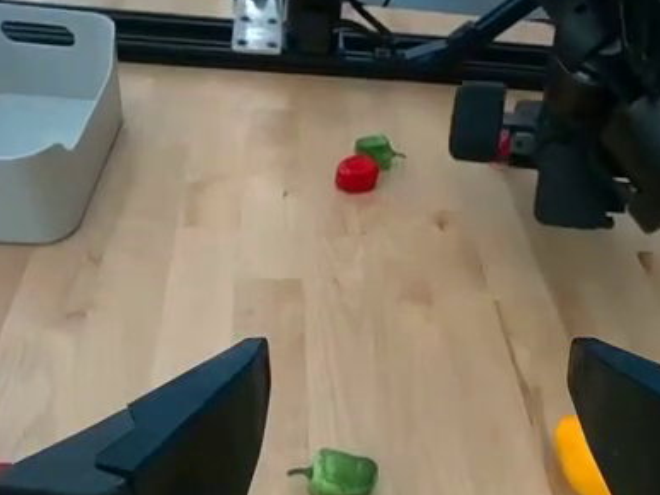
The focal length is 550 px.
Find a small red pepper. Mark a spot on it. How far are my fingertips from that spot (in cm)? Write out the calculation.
Where the fingertips would meet: pixel (422, 374), depth ≈ 11.0 cm
Small red pepper: pixel (357, 169), depth ≈ 46.4 cm
Ahead = object depth - fingertip depth = 46.4 - 11.0 = 35.4 cm
Right of the fingertips ≈ -2.2 cm
Down from the fingertips ≈ -11.0 cm
Straight-line distance = √(ahead² + right² + down²) = √(35.4² + (-2.2)² + (-11.0)²) = 37.1 cm
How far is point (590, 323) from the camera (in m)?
0.413
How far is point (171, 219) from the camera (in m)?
0.425
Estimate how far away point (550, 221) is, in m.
0.387
